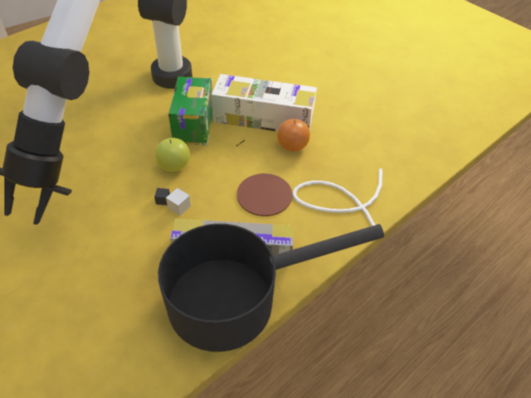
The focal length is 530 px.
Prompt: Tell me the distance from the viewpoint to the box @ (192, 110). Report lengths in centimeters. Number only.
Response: 102.2

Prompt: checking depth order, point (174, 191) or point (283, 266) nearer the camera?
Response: point (283, 266)

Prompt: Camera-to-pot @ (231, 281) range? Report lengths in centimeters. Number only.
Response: 85.7

